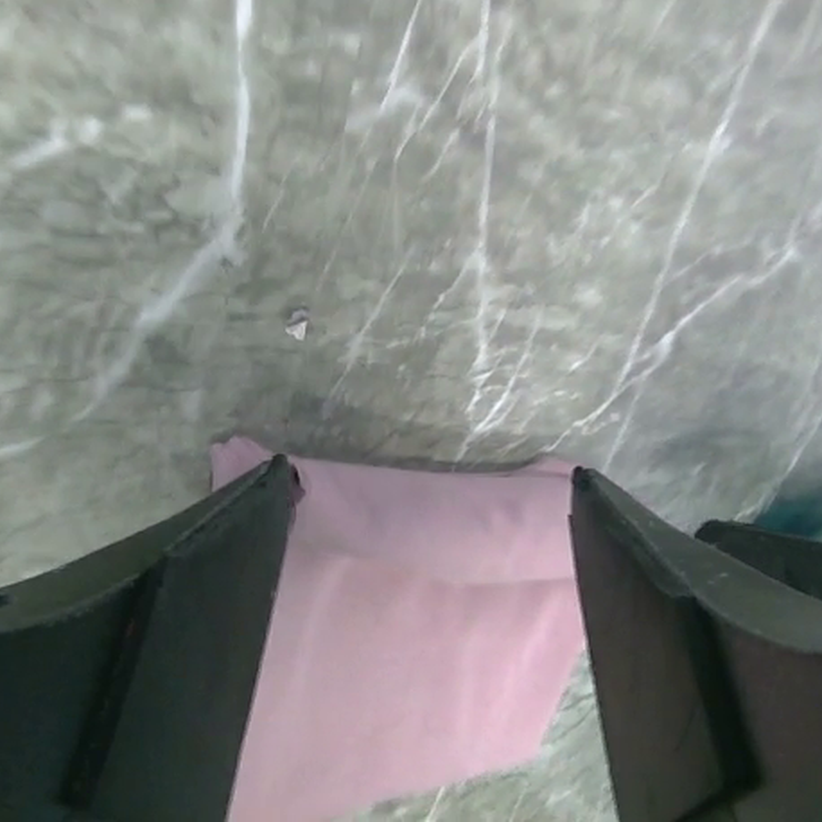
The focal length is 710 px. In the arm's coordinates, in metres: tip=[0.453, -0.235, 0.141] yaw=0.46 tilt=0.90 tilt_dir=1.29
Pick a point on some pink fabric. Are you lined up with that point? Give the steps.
Pink fabric: pixel (426, 638)
Going straight down, the gripper lands at: (203, 371)
Offset right in the picture ≈ 0.082 m
Offset up in the picture ≈ -0.130 m
Picture right, in the arm's axes = (cos(yaw), sin(yaw)) = (cos(0.46), sin(0.46)) = (0.896, 0.444)
Picture up, in the arm's axes = (-sin(yaw), cos(yaw)) = (-0.444, 0.896)
Move = offset right × picture right + offset up × picture up = 0.082 × (0.896, 0.444) + (-0.130) × (-0.444, 0.896) = (0.131, -0.080) m
Goal = tip + move = (0.453, -0.235) + (0.131, -0.080) = (0.584, -0.315) m
Distance to move = √(0.131² + (-0.080)²) = 0.153 m
Lined up (within 0.02 m)? 0.153 ≥ 0.02, so no
